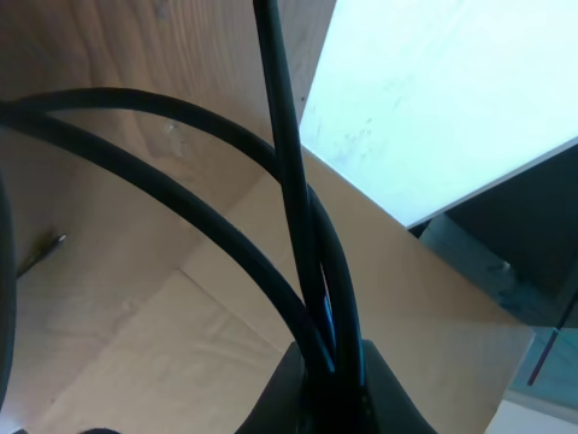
- deeper object, the point at [438, 112] vs the point at [526, 239]: the point at [526, 239]
- the point at [41, 329] depth from viewpoint: 0.511 m
- the point at [301, 379] distance to camera: 0.074 m
- d(the point at [301, 379], the point at [438, 112]): 0.578 m
